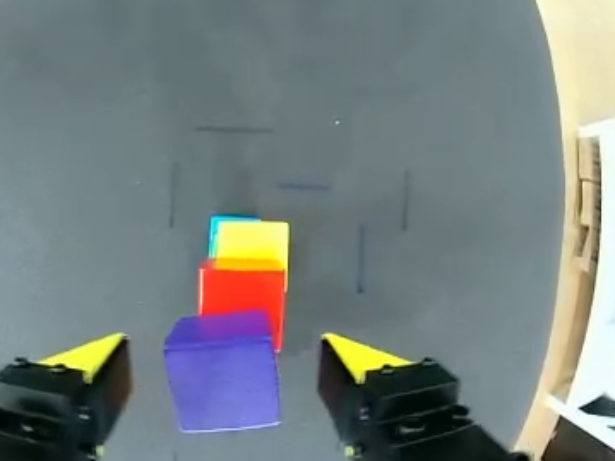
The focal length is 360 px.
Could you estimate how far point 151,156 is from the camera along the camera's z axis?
0.731 feet

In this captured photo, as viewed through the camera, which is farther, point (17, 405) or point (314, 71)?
point (314, 71)

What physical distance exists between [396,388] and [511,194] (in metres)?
0.241

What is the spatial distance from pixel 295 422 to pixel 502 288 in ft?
0.630

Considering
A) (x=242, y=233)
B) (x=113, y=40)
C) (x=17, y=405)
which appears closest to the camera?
(x=17, y=405)

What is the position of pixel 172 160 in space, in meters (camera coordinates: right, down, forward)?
(-0.089, -0.047, 0.225)

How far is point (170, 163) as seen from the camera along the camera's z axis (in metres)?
0.225

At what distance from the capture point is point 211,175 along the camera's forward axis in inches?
9.03

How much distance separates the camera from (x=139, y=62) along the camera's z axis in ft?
0.716

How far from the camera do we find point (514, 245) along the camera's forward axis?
264 millimetres

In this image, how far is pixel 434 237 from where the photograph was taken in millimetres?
253

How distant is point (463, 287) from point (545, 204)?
110 millimetres

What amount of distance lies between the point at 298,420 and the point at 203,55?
27.4cm

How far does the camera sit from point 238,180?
23.2 cm

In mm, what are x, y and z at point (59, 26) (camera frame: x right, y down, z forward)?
(-192, -166, 205)

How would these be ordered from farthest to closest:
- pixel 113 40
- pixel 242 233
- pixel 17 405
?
1. pixel 113 40
2. pixel 242 233
3. pixel 17 405

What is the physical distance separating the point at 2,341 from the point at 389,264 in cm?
31.2

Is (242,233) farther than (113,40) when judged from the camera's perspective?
No

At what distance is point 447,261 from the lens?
25.5cm

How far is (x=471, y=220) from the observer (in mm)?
257

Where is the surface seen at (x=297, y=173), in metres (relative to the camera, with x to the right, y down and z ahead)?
(-0.006, -0.037, 0.237)

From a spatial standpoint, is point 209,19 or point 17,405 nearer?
point 17,405

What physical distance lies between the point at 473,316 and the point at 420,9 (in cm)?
24.6
